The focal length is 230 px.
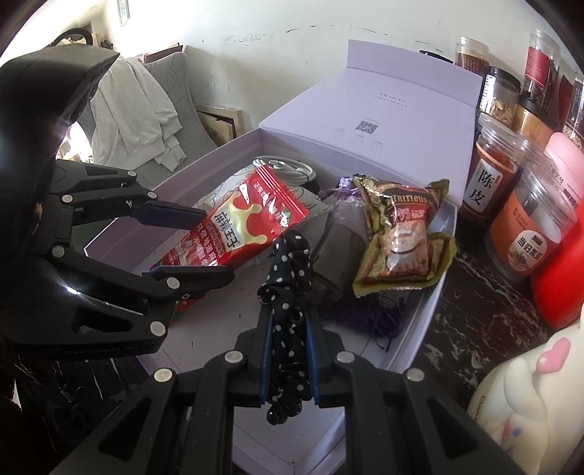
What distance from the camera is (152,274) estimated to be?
0.331 feet

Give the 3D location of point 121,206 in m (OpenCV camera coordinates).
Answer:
(-0.110, -0.022, 0.119)

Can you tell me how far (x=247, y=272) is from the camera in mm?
184

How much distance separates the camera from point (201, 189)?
8.65 inches

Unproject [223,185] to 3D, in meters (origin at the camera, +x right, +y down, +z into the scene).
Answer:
(-0.057, -0.044, 0.186)

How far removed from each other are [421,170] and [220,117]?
2.762ft

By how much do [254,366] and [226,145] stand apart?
21.5 centimetres

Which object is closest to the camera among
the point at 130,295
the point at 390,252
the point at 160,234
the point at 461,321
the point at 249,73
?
the point at 130,295

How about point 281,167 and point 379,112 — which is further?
point 379,112

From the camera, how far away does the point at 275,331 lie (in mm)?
101

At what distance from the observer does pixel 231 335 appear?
15.1cm

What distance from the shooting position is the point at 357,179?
0.167m

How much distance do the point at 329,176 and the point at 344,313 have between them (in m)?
0.140

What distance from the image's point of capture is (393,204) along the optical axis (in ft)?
0.440

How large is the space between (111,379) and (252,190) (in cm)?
19.6

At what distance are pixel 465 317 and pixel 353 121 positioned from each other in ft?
0.731

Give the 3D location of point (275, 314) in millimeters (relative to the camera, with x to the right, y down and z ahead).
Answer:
(-8, 36, 106)

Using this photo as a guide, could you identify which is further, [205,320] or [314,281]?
[205,320]

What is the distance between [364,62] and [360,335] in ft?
1.303

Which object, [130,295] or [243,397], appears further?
[130,295]

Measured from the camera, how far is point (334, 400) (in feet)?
0.200

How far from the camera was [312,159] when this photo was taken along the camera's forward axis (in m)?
0.230

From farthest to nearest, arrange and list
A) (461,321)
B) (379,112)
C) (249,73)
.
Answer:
(249,73), (379,112), (461,321)
